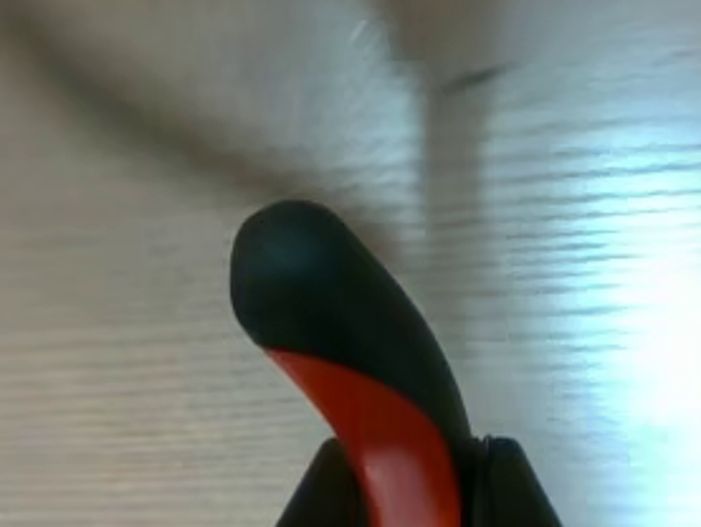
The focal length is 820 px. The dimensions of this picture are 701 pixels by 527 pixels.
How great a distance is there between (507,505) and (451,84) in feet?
0.25

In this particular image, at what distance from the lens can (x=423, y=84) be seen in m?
0.13

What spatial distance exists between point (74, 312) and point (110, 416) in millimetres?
29

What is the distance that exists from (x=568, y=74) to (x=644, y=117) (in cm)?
1.5

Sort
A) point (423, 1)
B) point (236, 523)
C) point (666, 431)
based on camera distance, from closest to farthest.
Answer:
point (423, 1) → point (666, 431) → point (236, 523)

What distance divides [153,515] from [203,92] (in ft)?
0.37

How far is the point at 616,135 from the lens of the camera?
0.13 meters

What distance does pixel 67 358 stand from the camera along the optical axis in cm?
17.9

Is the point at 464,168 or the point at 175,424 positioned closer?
the point at 464,168

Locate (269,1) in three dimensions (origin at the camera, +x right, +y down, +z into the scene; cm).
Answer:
(-1.2, -4.1, 12.7)

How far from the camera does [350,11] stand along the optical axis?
126 mm

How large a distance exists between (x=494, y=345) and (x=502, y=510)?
89mm

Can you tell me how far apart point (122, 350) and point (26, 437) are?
0.04 metres

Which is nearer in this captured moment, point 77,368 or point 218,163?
point 218,163

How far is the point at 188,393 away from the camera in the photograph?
0.18 metres

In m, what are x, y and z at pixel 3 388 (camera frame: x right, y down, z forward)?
(-0.074, 0.026, 0.187)

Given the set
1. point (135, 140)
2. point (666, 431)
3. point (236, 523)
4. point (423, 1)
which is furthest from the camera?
point (236, 523)

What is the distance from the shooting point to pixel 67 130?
14.6cm

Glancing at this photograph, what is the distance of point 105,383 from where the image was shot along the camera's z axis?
182 mm

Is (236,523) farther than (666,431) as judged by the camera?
Yes

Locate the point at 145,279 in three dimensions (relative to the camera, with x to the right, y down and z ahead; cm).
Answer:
(-3.9, 0.3, 16.4)

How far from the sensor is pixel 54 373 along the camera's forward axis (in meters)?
0.18

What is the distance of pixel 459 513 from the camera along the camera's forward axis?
3.33 inches
